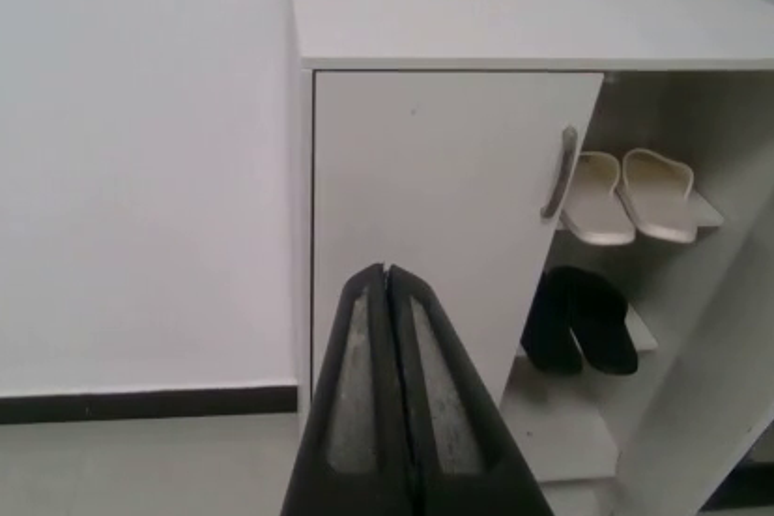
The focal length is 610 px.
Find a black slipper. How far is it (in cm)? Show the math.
Location: (597, 305)
Opposite edges: (570, 326), (625, 316)
Span in the image = √((625 − 570)² + (326 − 316)²) = 56 px
Physical span ≈ 9.3 cm
Depth = focal length × physical span ÷ span in the image = 610 × 9.3 ÷ 56 = 101.3 cm
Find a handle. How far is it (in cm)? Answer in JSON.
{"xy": [569, 129], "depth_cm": 61.5}
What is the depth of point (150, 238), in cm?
102.7
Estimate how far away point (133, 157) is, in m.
0.933
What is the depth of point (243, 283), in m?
1.104
